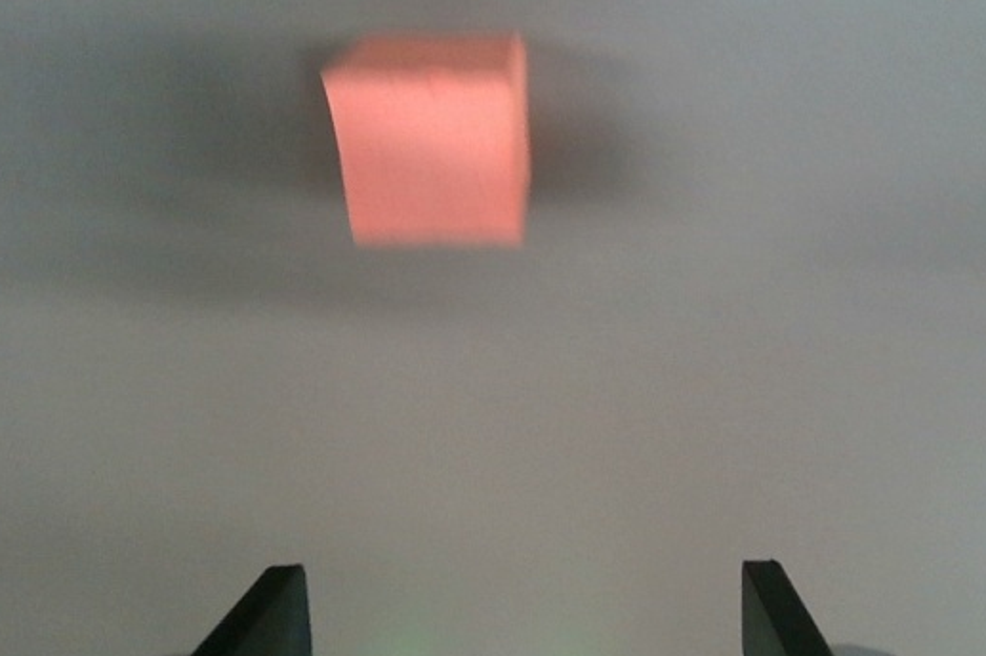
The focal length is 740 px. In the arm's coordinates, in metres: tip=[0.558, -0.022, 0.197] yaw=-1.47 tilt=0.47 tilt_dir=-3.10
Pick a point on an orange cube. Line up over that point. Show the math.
Orange cube: at (431, 136)
Where the gripper would land: (558, 201)
Error right in the image ≈ -0.039 m
Error up in the image ≈ 0.052 m
Image right, in the arm's axes = (cos(yaw), sin(yaw)) = (cos(-1.47), sin(-1.47)) = (0.101, -0.995)
Image up, in the arm's axes = (-sin(yaw), cos(yaw)) = (0.995, 0.101)
Move = error right * image right + error up * image up = -0.039 * (0.101, -0.995) + 0.052 * (0.995, 0.101) = (0.048, 0.044) m
Goal = tip + move = (0.558, -0.022) + (0.048, 0.044) = (0.606, 0.022) m
Length of the move = sqrt(0.048^2 + 0.044^2) = 0.065 m
Lined up before moving (within 0.02 m)? 0.065 >= 0.02, so no
